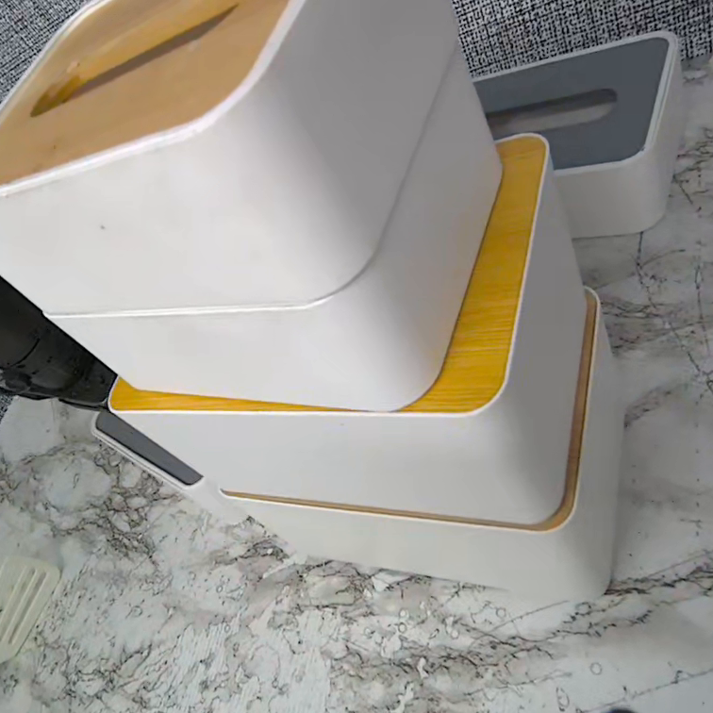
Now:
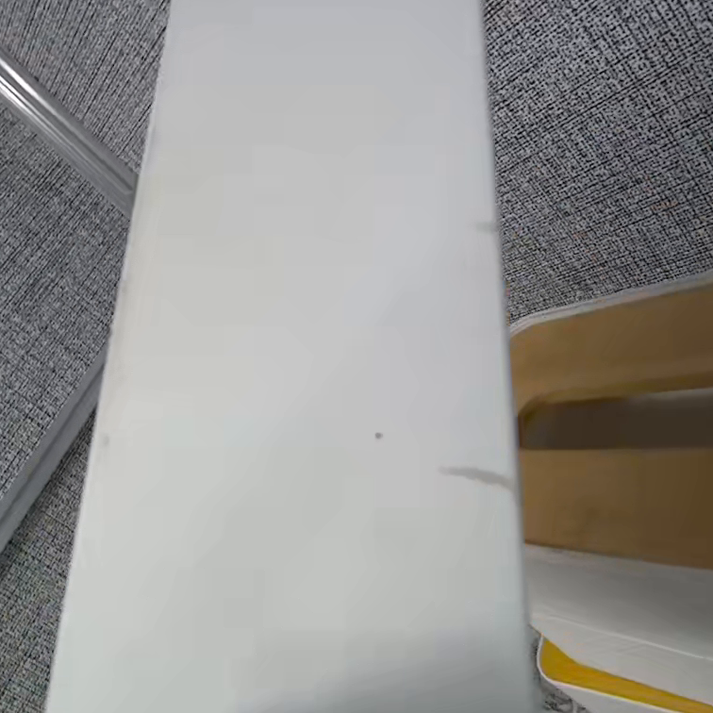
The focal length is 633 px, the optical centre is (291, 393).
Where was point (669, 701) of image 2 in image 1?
[197, 401]
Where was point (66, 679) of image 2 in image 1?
moved
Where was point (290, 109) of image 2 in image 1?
out of view
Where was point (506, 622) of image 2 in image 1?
moved
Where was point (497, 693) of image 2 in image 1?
moved
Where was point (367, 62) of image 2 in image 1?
out of view
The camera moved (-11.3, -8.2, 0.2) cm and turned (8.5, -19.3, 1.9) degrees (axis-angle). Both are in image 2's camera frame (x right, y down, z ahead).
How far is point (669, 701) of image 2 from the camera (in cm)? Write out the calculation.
Match in image 1: (197, 401)
Lens distortion: small, but non-square pixels can throw off triangulation
Estimated depth ≈ 28.1 cm
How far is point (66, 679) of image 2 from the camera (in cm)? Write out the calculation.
Match in image 1: it moved, so can't triangulate
Estimated depth ≈ 7.7 cm
